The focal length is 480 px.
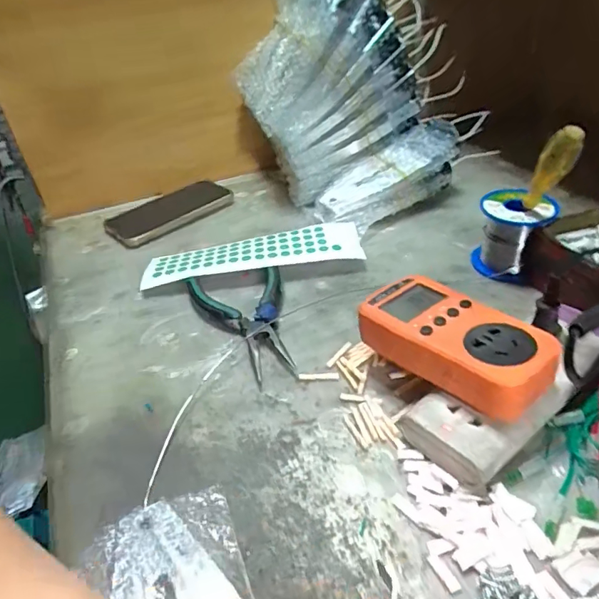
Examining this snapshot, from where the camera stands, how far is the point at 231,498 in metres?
0.298

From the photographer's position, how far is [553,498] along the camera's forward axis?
0.932 feet

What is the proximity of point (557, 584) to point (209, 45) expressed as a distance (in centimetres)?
63.0

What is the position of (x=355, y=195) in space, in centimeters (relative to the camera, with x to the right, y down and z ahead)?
(6.2, -11.6, 53.8)

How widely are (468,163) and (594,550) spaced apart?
480 mm

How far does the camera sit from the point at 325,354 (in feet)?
1.283

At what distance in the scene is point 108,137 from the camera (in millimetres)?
550

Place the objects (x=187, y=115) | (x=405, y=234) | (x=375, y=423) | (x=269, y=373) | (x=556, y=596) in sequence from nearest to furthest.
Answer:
(x=556, y=596)
(x=375, y=423)
(x=269, y=373)
(x=405, y=234)
(x=187, y=115)

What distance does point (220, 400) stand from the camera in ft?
1.197

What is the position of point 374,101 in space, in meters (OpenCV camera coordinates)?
(0.089, -0.233, 0.568)

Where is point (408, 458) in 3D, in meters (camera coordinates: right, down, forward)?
(0.071, 0.102, 0.311)

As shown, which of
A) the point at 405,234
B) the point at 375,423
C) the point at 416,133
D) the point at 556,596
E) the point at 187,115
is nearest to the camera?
the point at 556,596

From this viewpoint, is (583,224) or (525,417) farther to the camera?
(583,224)

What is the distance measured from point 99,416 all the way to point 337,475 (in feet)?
0.601

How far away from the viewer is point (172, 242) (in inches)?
21.90

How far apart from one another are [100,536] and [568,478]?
278 mm

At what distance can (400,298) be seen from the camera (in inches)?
14.04

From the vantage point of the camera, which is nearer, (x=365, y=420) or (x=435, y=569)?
(x=435, y=569)

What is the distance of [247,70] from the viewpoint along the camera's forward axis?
62.8 cm

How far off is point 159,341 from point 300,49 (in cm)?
34.6

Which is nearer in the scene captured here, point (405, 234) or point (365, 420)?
point (365, 420)

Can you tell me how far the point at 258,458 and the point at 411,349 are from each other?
12.6 cm

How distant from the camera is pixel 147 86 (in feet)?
2.014
